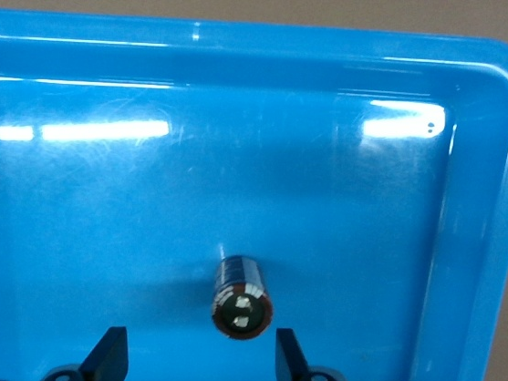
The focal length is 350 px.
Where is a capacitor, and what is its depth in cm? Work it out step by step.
Position in the image: (243, 305)
Edge pixels: (214, 297), (269, 297)
Size in pixels = 269 - 214 = 55 px
Real size ≈ 2.7 cm
Depth = focal length * real size / size in pixels = 350 * 2.7 / 55 = 17.2 cm
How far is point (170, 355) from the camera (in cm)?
22.9
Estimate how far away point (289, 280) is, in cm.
22.0
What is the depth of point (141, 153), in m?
0.202
